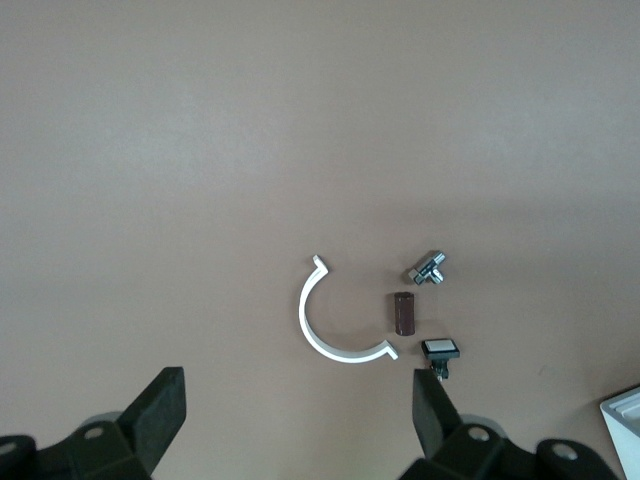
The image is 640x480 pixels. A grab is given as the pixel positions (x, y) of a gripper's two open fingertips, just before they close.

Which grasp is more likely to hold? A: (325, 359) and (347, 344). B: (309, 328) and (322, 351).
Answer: A

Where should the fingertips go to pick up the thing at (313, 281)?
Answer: [[306, 344], [322, 331]]

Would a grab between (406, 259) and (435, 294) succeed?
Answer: Yes

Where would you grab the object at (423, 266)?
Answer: [[417, 256], [442, 284]]

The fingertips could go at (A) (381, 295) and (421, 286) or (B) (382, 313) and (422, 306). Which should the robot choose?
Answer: B

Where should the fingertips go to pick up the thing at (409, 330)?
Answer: [[387, 312], [417, 310]]

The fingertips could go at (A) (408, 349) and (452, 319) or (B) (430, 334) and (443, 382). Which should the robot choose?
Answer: B

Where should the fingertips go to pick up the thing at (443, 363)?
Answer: [[426, 364], [455, 336]]

